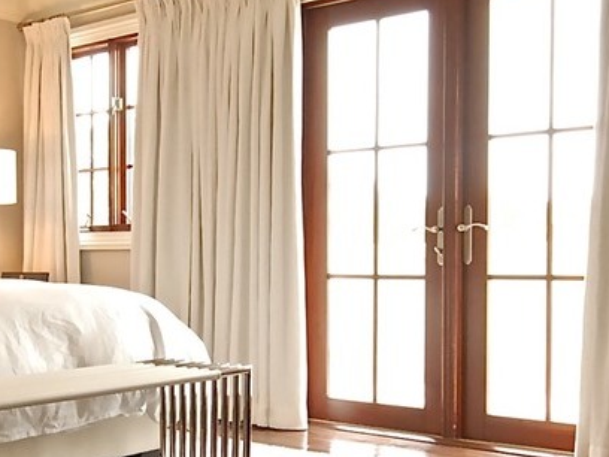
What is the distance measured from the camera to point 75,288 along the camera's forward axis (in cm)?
340

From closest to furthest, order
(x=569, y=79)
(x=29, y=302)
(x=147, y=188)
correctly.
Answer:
(x=29, y=302) < (x=569, y=79) < (x=147, y=188)

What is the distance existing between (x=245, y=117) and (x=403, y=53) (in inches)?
30.9

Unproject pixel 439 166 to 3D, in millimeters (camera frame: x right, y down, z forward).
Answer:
(567, -262, 4415)

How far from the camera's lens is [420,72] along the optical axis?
4.52 meters

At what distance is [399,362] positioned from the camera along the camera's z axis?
14.9ft

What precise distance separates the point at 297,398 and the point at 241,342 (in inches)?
16.1

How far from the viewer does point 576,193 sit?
4.12 m

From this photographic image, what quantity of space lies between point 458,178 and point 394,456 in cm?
121

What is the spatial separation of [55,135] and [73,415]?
283cm

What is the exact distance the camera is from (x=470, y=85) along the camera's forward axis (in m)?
4.35

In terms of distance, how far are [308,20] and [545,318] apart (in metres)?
1.81

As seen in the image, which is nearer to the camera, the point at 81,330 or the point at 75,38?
the point at 81,330

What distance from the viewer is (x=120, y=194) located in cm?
554

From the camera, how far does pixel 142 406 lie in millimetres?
3340

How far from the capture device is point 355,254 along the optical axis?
4.69 meters

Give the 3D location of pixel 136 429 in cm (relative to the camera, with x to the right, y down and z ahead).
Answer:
(-60, 72, 345)

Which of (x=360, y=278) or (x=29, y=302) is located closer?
(x=29, y=302)

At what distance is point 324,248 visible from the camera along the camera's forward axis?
15.7 ft

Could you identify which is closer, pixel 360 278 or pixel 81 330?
pixel 81 330

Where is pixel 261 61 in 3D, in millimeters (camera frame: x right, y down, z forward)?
(-212, -786, 4726)

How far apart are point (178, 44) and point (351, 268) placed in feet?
4.80

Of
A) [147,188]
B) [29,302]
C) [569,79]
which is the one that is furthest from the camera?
[147,188]
